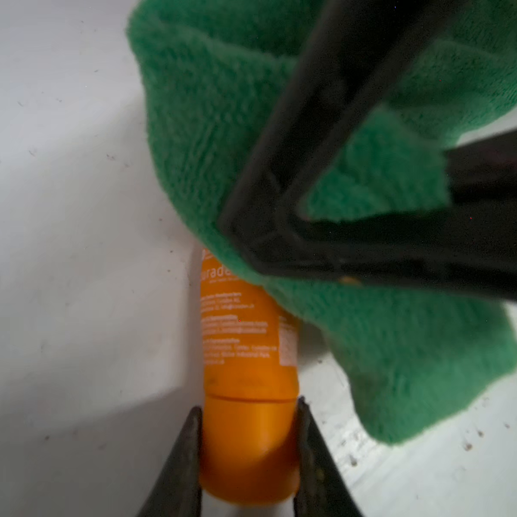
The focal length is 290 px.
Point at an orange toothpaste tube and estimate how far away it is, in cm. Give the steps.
Position in the image: (248, 329)
Opposite edges: (204, 377), (297, 377)
Size in pixels = 297 - 204 = 93 px
True size ≈ 2.9 cm
Depth = focal length · true size / size in pixels = 290 · 2.9 / 93 = 9.0 cm
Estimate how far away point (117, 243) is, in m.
0.110
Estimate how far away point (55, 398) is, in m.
0.096
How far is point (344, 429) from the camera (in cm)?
10.0
